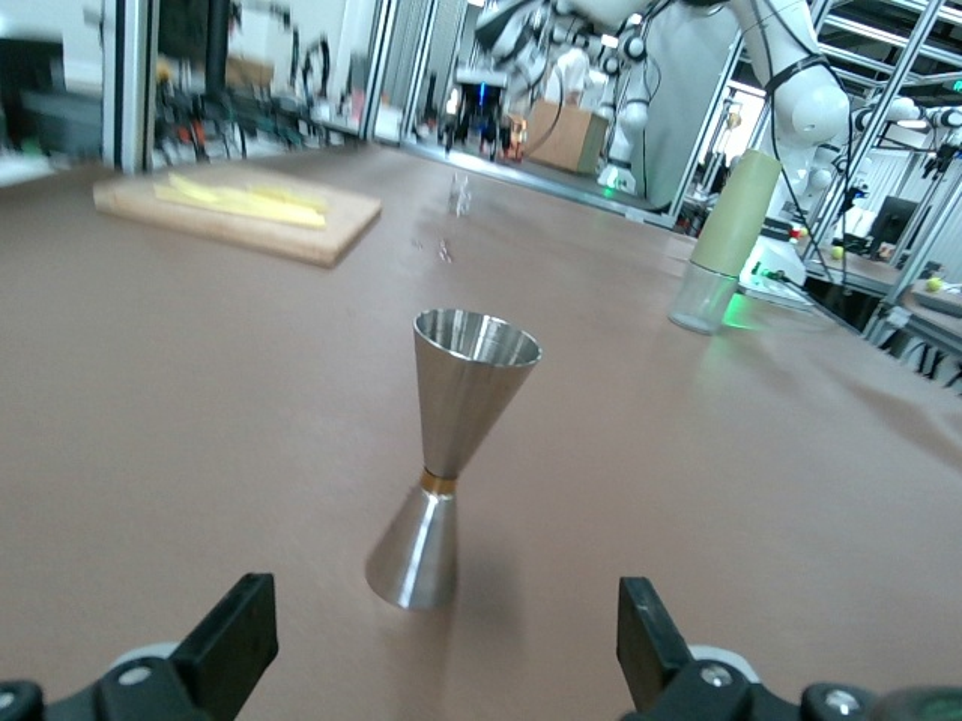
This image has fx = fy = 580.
forward TCP travel left to the metal jigger at 406,556: 7.4 cm
the metal jigger at 406,556 sideways distance from gripper: 2.3 cm to the left
